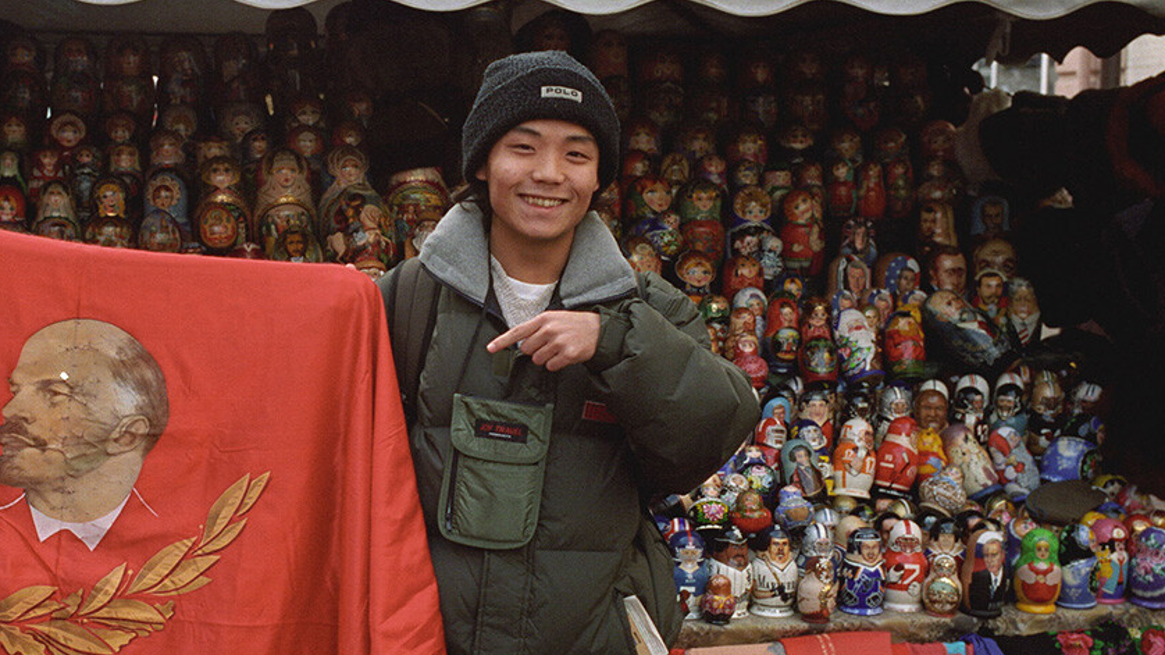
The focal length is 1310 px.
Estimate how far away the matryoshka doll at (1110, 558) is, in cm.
356.8
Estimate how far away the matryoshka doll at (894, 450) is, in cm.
375.6
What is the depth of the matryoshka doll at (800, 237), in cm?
410.9
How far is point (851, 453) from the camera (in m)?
3.73
